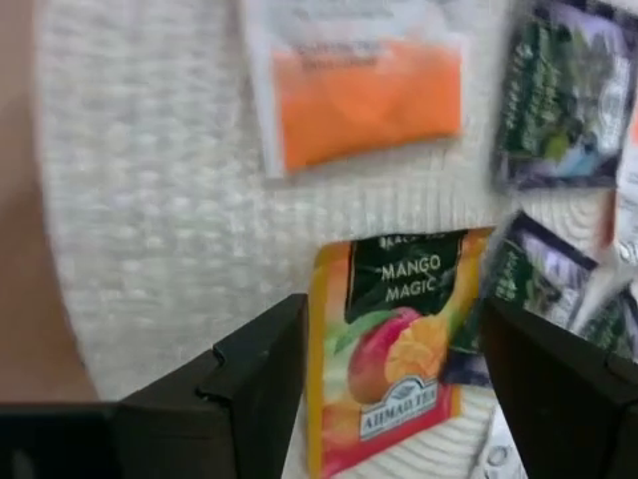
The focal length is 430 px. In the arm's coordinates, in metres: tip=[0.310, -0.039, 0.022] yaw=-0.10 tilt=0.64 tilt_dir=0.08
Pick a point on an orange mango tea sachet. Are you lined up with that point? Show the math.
Orange mango tea sachet: pixel (388, 349)
Where the gripper would land if lowered straight down: (360, 296)
Offset right in the picture ≈ 0.011 m
Offset up in the picture ≈ -0.020 m
Picture right, in the arm's axes = (cos(yaw), sin(yaw)) = (cos(-0.10), sin(-0.10)) = (0.995, -0.100)
Picture up, in the arm's axes = (-sin(yaw), cos(yaw)) = (0.100, 0.995)
Move = offset right × picture right + offset up × picture up = 0.011 × (0.995, -0.100) + (-0.020) × (0.100, 0.995) = (0.009, -0.021) m
Goal = tip + move = (0.310, -0.039) + (0.009, -0.021) = (0.319, -0.060) m
Length of the move = √(0.009² + (-0.021)²) = 0.023 m
Lined up (within 0.02 m)? 0.023 ≥ 0.02, so no
